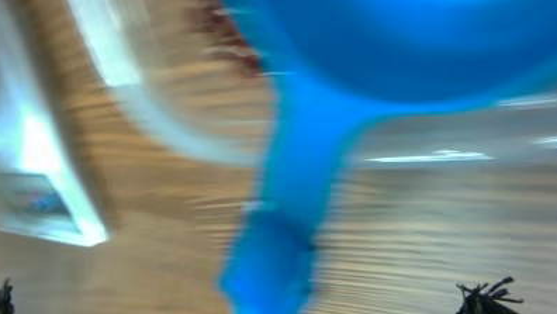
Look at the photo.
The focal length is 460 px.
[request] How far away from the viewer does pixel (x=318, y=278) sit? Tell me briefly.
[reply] 23.3 centimeters from the camera.
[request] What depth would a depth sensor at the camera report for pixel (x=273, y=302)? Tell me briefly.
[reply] Somewhere near 13.4 centimeters.
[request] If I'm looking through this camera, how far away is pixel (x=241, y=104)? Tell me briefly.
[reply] Somewhere near 21.2 centimeters.
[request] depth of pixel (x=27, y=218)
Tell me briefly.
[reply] Depth: 35.2 centimeters.
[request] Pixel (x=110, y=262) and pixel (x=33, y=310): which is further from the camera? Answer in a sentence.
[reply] It would be pixel (x=33, y=310).
